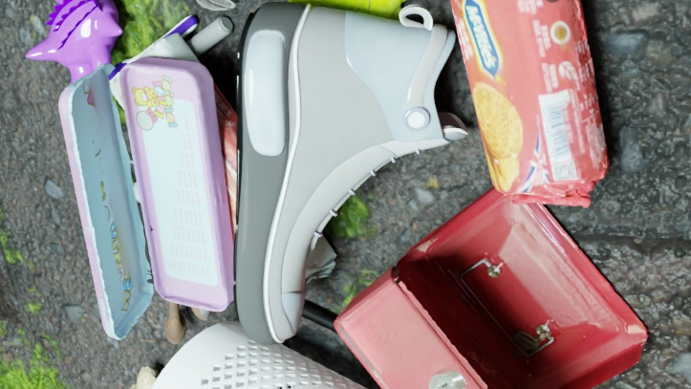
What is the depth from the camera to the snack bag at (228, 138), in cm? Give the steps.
Edges: (193, 22), (310, 281)
True span across the line of sight: about 23.0 cm
Span in pixels = sqrt((310 - 193)^2 + (281 - 22)^2) = 284 px
Focal length: about 880 px
Distance = focal length * true span / span in pixels = 880 * 23.0 / 284 = 71.3 cm
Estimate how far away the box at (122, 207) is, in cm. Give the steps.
Edges: (140, 61), (186, 305)
True span across the line of sight: about 18.9 cm
Span in pixels = sqrt((186 - 140)^2 + (305 - 61)^2) = 248 px
Distance = focal length * true span / span in pixels = 880 * 18.9 / 248 = 67.1 cm
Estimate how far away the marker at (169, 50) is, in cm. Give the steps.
Edges: (112, 96), (227, 17)
True span across the line of sight: about 11.4 cm
Span in pixels = sqrt((227 - 112)^2 + (96 - 17)^2) = 140 px
Distance = focal length * true span / span in pixels = 880 * 11.4 / 140 = 71.7 cm
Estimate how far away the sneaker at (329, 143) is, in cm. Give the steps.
Edges: (277, 2), (277, 343)
True span across the line of sight: about 24.3 cm
Span in pixels = 343 - 2 = 341 px
Distance = focal length * true span / span in pixels = 880 * 24.3 / 341 = 62.7 cm
